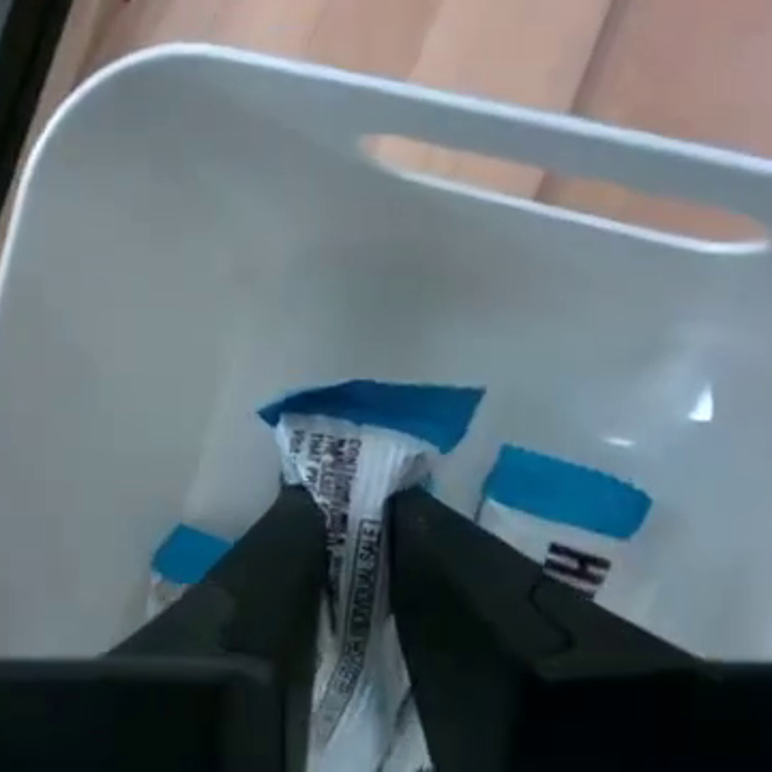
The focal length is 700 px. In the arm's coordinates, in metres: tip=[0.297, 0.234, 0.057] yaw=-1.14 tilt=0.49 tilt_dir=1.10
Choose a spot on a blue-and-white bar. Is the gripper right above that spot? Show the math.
Blue-and-white bar: pixel (354, 464)
Going straight down, the gripper lands at: (355, 513)
Error right in the picture ~ 0.003 m
Error up in the picture ~ 0.009 m
Picture right, in the arm's axes = (cos(yaw), sin(yaw)) = (cos(-1.14), sin(-1.14)) = (0.418, -0.909)
Picture up, in the arm's axes = (-sin(yaw), cos(yaw)) = (0.909, 0.418)
Move = error right * picture right + error up * picture up = 0.003 * (0.418, -0.909) + 0.009 * (0.909, 0.418) = (0.009, 0.001) m
New position = tip + move = (0.297, 0.234) + (0.009, 0.001) = (0.306, 0.235) m
Distance to move = sqrt(0.009**2 + 0.001**2) = 0.009 m
Lined up (within 0.02 m)? 0.009 < 0.02, so yes
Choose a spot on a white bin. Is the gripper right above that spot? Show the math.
White bin: pixel (136, 279)
Going straight down, the gripper lands at: (355, 513)
Error right in the picture ~ -0.041 m
Error up in the picture ~ 0.040 m
Picture right, in the arm's axes = (cos(yaw), sin(yaw)) = (cos(-1.14), sin(-1.14)) = (0.418, -0.909)
Picture up, in the arm's axes = (-sin(yaw), cos(yaw)) = (0.909, 0.418)
Move = error right * picture right + error up * picture up = -0.041 * (0.418, -0.909) + 0.040 * (0.909, 0.418) = (0.019, 0.054) m
New position = tip + move = (0.297, 0.234) + (0.019, 0.054) = (0.316, 0.288) m
Distance to move = sqrt(0.019**2 + 0.054**2) = 0.057 m
Lined up (within 0.02 m)? 0.057 >= 0.02, so no
